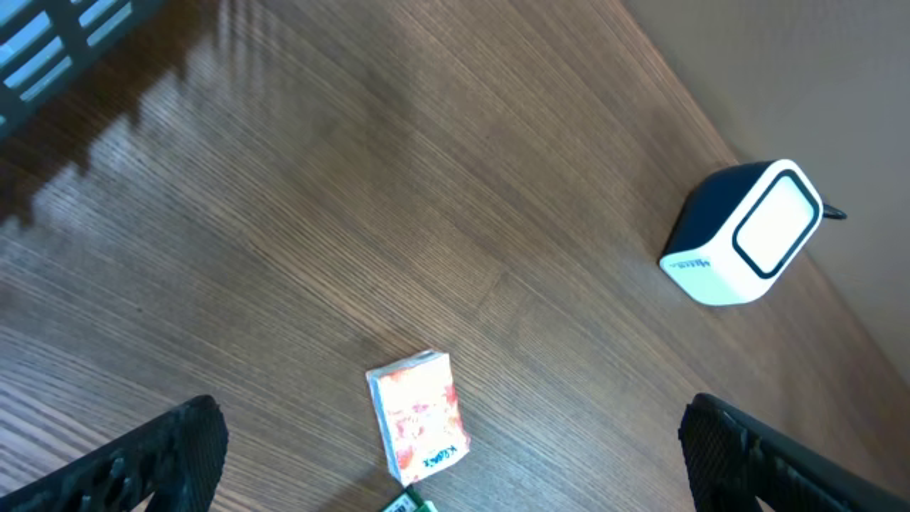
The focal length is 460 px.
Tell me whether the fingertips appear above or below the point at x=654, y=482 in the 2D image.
above
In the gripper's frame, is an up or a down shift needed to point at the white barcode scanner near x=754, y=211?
down
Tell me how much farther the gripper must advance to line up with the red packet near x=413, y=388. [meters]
approximately 0.155m
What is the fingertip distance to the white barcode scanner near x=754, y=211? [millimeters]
approximately 397mm
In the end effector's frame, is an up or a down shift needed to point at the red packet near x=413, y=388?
down
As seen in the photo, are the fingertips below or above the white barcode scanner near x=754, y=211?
below
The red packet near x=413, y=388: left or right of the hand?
left
